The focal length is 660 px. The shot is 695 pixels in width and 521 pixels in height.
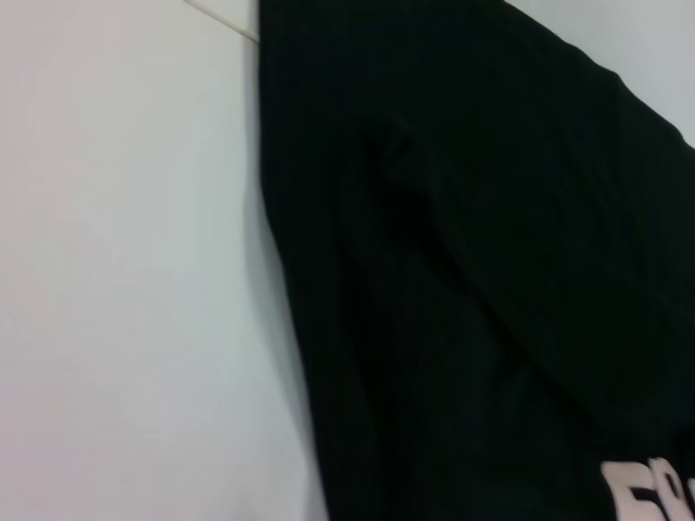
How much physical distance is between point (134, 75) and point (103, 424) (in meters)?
0.131

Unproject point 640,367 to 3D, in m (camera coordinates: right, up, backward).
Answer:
(0.173, -0.060, -0.387)

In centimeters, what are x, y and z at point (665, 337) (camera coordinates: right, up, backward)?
(20.2, -4.6, -41.7)

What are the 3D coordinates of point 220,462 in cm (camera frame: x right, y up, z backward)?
(-3.7, -6.2, -20.7)

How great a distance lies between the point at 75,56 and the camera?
0.773 ft

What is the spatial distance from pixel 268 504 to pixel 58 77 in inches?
6.26

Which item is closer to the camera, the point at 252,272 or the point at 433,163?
the point at 252,272

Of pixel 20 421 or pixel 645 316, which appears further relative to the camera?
pixel 645 316

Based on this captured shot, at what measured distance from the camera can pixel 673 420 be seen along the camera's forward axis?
0.378 meters

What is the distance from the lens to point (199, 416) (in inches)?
8.22

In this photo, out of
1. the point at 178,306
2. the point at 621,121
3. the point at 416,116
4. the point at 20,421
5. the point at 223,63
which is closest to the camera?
the point at 20,421

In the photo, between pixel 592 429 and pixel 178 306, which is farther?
pixel 592 429

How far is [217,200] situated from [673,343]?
0.316m

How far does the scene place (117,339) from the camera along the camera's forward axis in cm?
20.3

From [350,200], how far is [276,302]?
68 millimetres

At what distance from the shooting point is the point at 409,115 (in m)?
0.349

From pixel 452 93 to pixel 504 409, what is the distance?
0.612 feet

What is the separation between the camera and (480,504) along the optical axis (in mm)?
263

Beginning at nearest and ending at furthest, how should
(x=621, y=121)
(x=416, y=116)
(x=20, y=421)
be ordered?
(x=20, y=421) → (x=416, y=116) → (x=621, y=121)

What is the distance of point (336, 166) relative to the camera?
0.295 meters

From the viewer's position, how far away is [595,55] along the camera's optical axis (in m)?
0.555

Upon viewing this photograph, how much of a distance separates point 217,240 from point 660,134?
1.490 ft

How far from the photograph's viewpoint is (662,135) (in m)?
0.557
